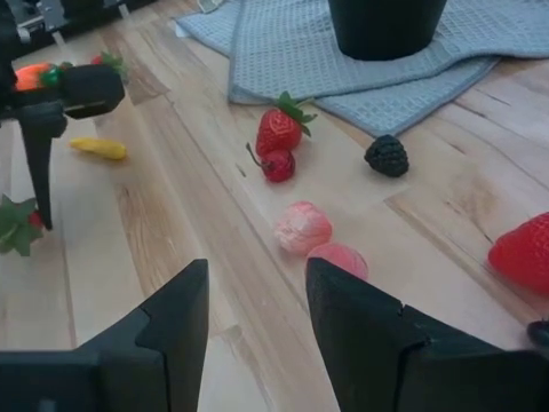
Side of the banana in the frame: left.
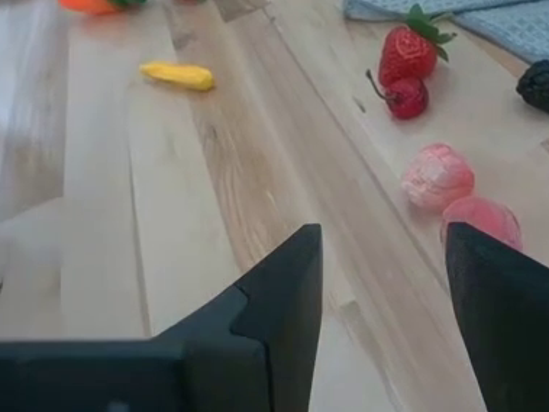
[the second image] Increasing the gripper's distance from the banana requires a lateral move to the right.
